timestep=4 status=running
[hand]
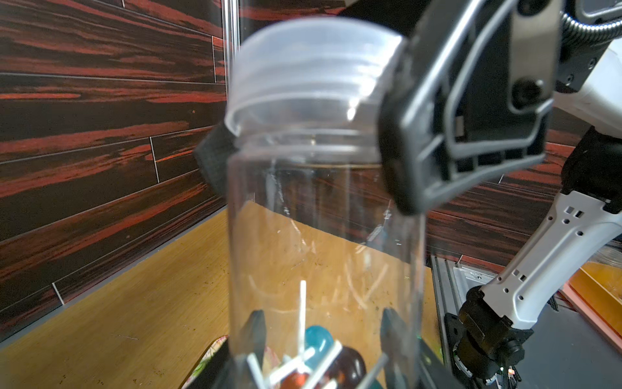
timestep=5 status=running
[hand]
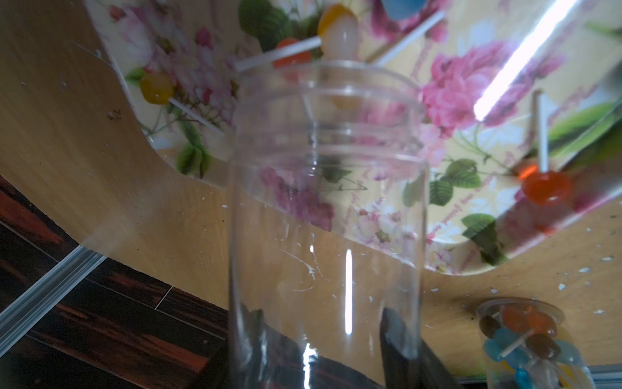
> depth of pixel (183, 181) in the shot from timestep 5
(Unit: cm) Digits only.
17.4
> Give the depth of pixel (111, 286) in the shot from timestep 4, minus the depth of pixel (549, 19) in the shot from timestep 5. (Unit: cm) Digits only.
39.7
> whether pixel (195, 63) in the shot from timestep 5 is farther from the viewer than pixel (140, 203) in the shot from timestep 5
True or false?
false
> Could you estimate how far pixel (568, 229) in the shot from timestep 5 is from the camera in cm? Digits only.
10.9
